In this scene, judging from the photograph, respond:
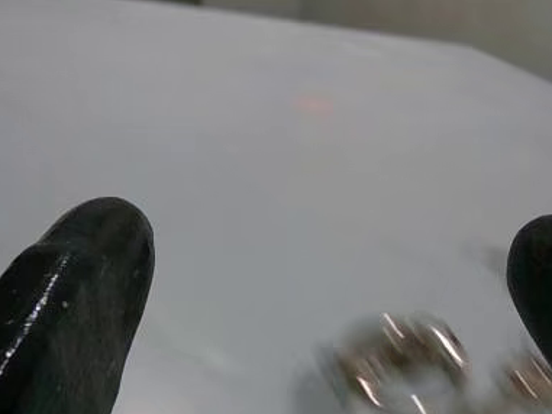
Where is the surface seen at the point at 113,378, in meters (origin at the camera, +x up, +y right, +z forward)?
(-0.025, -0.023, 0.087)

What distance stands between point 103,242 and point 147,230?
0.70 inches

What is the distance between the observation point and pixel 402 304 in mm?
231

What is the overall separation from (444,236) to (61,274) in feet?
0.808

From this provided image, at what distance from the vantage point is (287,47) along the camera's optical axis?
2.256 ft

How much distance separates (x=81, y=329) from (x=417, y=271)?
0.668 feet

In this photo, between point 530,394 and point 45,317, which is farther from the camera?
point 530,394

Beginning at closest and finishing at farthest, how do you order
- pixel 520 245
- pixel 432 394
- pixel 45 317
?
1. pixel 45 317
2. pixel 520 245
3. pixel 432 394

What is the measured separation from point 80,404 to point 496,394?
15.9 centimetres

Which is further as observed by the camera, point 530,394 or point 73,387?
point 530,394

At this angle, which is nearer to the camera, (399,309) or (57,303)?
(57,303)

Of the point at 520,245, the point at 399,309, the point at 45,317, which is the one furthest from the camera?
the point at 399,309

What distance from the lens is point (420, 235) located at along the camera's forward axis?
0.290 m

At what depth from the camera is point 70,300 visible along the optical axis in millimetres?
70

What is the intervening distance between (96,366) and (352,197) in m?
0.248

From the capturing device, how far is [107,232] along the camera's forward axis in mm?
87

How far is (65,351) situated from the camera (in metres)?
0.069

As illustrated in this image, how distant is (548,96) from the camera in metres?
0.729

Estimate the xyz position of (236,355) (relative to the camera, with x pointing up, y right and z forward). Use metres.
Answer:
(-0.048, -0.012, 0.193)

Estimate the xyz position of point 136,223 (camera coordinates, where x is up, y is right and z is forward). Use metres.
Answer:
(-0.003, -0.022, 0.097)

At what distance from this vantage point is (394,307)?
228mm

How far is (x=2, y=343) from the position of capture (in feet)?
0.205
